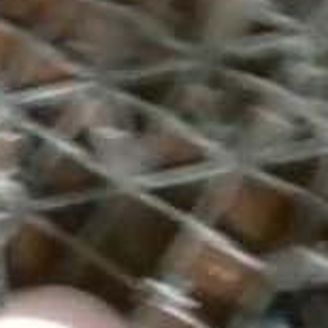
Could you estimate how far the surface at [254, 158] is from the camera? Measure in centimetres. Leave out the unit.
35.2
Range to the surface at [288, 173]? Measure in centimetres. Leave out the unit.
35.5
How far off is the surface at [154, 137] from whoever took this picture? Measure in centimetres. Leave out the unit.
34.9
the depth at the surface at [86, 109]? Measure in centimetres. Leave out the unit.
34.8
